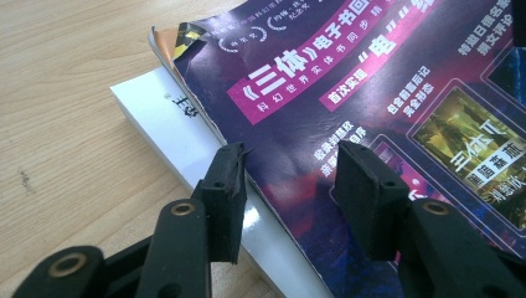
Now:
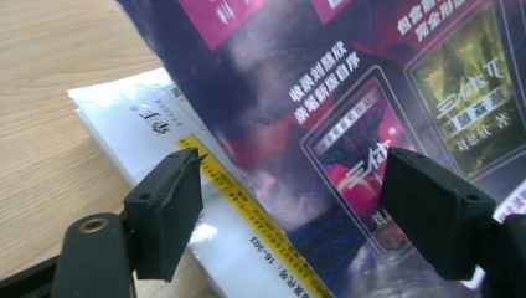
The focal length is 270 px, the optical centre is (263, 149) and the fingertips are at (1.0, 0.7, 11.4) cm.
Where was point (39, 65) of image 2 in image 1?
[77, 53]
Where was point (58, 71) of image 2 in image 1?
[94, 58]
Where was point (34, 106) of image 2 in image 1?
[75, 91]
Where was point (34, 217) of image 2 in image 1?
[82, 191]
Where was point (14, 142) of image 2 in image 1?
[61, 124]
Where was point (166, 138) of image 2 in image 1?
[198, 119]
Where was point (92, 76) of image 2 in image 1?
[124, 61]
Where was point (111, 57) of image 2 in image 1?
[140, 42]
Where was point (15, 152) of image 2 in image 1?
[62, 133]
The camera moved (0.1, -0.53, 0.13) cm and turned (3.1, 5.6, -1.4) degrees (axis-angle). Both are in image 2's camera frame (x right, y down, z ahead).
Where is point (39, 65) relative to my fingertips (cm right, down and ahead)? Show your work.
Match in image 1: (77, 53)
Lens distortion: small
With the camera's turn undone = (77, 53) rotated by (-3.1, -5.6, 1.4) degrees = (42, 58)
Disparity in y = 58 - 65 = -7 px, too small to triangulate
Depth by eye ≈ 17.0 cm
Right of the camera ≈ -14.3 cm
Down from the camera ≈ -5.3 cm
From the fingertips = (right, down, depth) - fingertips = (-14.3, -5.3, 17.0) - (1.0, 0.7, 11.4) = (-15.3, -6.0, 5.6) cm
Between the fingers? no
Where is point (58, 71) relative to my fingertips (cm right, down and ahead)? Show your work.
Match in image 1: (94, 58)
Lens distortion: small
With the camera's turn undone = (94, 58) rotated by (-3.1, -5.6, 1.4) degrees = (61, 64)
Disparity in y = 64 - 71 = -7 px, too small to triangulate
Depth by eye ≈ 16.9 cm
Right of the camera = (x - centre x) × depth / focal length = (58 - 263) × 16.9 / 270 = -12.8 cm
Down from the camera = (y - centre y) × depth / focal length = (71 - 149) × 16.9 / 270 = -4.9 cm
From the fingertips = (right, down, depth) - fingertips = (-12.8, -4.9, 16.9) - (1.0, 0.7, 11.4) = (-13.8, -5.6, 5.5) cm
Between the fingers? no
